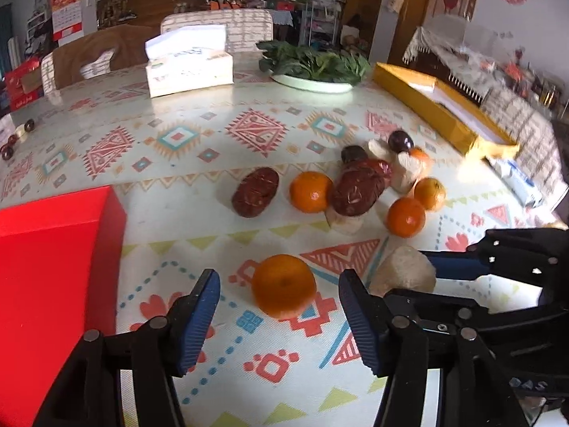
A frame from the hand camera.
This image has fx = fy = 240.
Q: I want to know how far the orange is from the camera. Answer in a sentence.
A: It's about 4.8 in away.
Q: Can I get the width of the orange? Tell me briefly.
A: About 1.4 in across.
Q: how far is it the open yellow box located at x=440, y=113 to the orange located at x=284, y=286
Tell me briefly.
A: roughly 15.3 in
